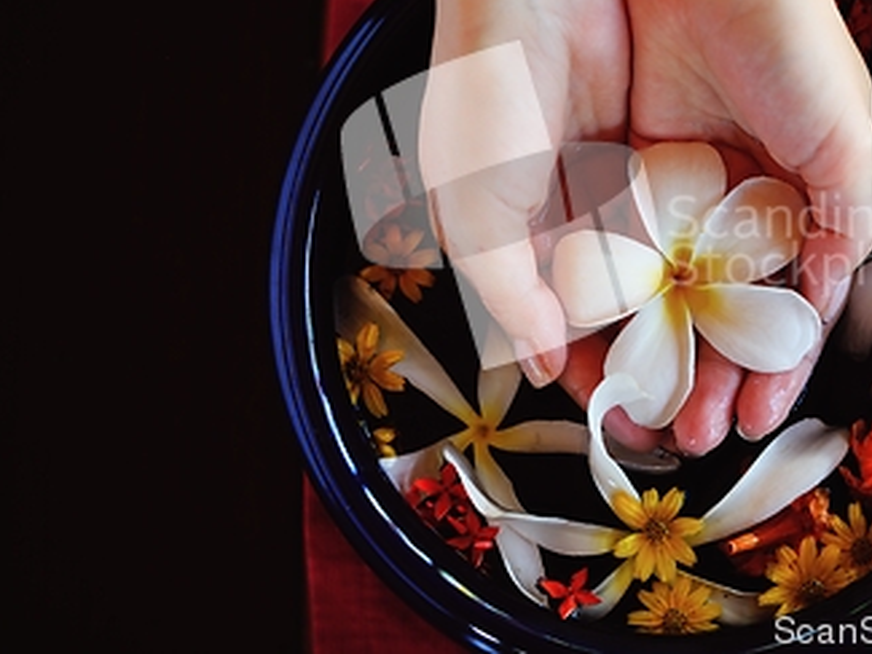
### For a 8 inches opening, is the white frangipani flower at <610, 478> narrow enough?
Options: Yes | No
Yes

